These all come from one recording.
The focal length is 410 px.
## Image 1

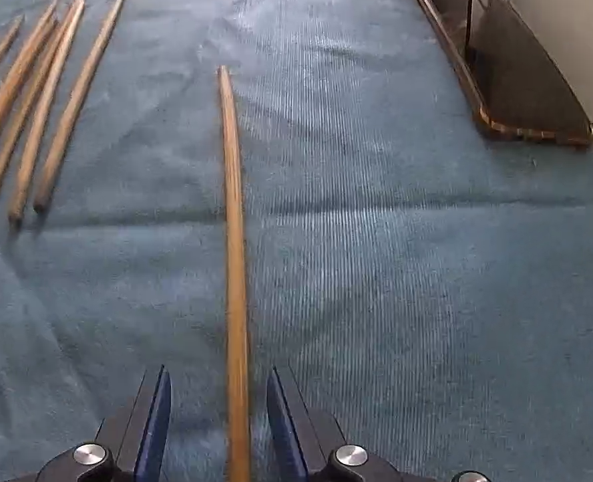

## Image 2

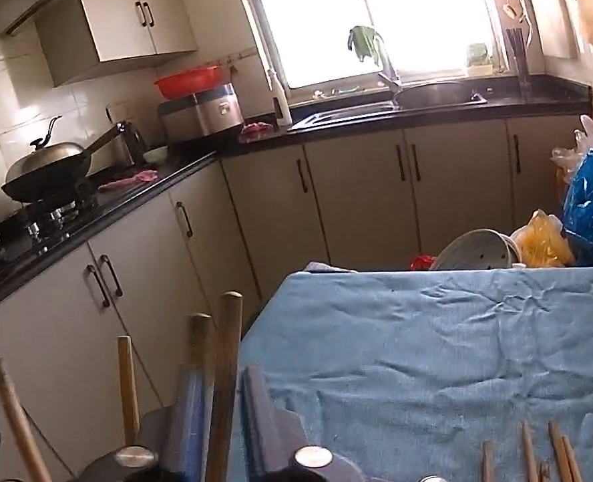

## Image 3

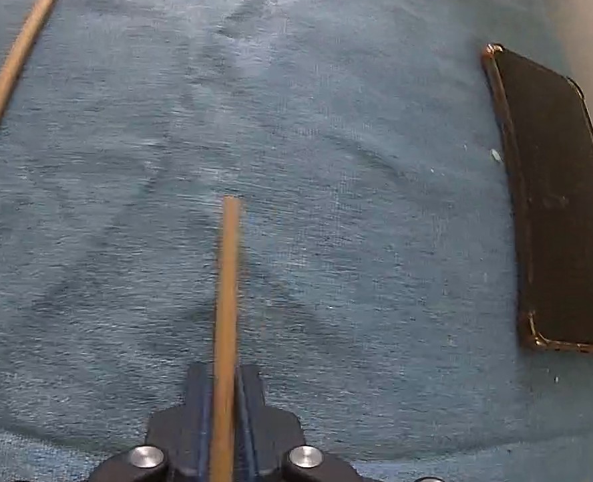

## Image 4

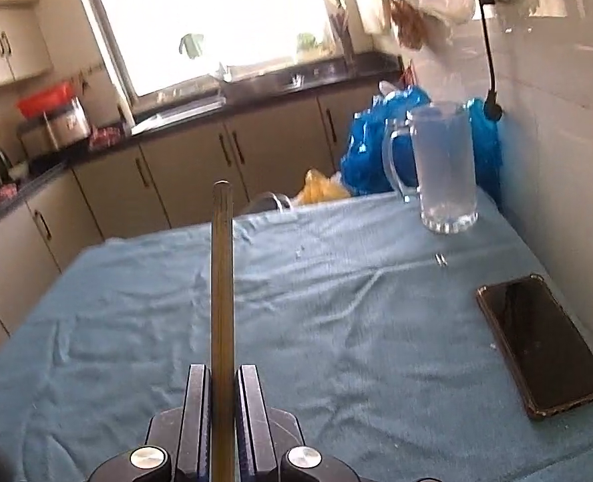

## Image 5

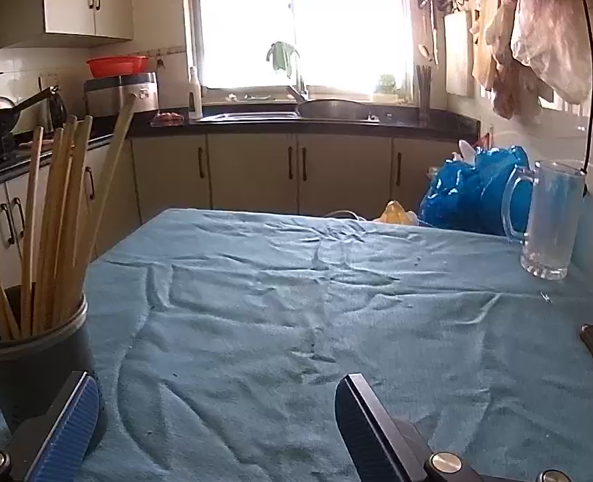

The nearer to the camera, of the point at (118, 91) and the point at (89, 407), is the point at (89, 407).
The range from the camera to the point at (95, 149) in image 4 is 163.6cm.
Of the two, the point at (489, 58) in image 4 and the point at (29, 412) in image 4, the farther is the point at (489, 58) in image 4.
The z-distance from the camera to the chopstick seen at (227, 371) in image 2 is 11.5cm.
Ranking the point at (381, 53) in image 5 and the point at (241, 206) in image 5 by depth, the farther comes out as the point at (381, 53) in image 5.
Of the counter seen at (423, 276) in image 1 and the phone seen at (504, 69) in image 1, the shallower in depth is the counter.
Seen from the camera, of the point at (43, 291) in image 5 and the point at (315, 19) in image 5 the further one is the point at (315, 19) in image 5.
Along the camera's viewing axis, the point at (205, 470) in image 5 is 22.8cm out.
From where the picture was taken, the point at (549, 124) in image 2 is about 115.5cm away.
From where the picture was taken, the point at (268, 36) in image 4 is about 194.4cm away.
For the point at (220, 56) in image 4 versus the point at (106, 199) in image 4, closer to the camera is the point at (106, 199) in image 4.
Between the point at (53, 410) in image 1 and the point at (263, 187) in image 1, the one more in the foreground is the point at (53, 410) in image 1.
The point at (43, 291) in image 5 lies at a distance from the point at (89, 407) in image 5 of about 17.3cm.
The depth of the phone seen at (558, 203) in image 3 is 17.2cm.
